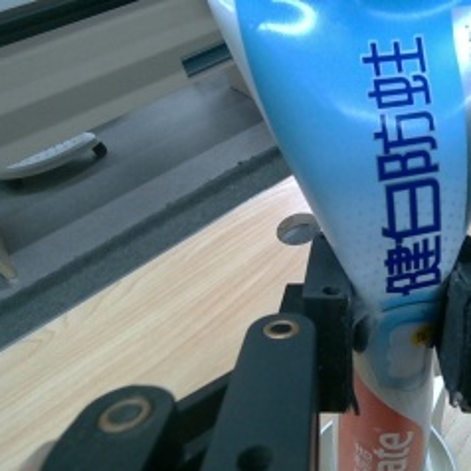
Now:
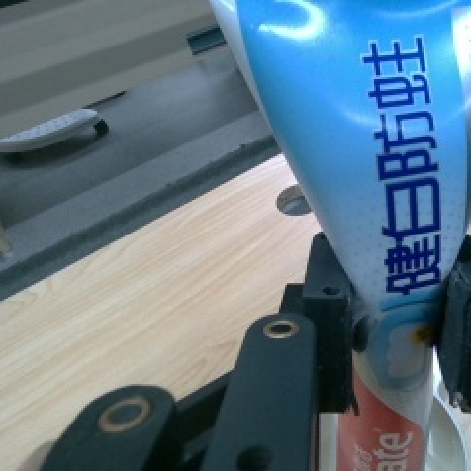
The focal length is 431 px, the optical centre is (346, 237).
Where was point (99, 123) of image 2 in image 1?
[98, 146]
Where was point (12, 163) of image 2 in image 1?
[14, 189]
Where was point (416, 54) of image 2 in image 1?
moved
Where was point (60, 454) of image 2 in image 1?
on the gripper
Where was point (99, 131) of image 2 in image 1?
[98, 154]
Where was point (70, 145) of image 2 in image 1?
[70, 169]
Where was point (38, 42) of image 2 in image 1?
[37, 73]
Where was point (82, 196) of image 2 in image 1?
[83, 220]
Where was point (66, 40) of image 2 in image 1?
[64, 70]
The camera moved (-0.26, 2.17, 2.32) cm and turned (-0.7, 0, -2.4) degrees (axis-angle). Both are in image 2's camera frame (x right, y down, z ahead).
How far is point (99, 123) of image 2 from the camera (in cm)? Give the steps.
Match in image 1: (98, 146)
Lens distortion: small
Without the rotation = (98, 146) rotated by (0.7, 0, 2.4) degrees = (101, 130)
Shift in y = 130 - 123 = 7 px, too small to triangulate
Estimated depth ~ 184.6 cm
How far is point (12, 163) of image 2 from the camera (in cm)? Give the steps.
Match in image 1: (14, 189)
Lens distortion: small
Without the rotation = (14, 189) rotated by (0.7, 0, 2.4) degrees = (16, 170)
Shift in y = 170 - 163 = 7 px, too small to triangulate
Estimated depth ~ 173.6 cm
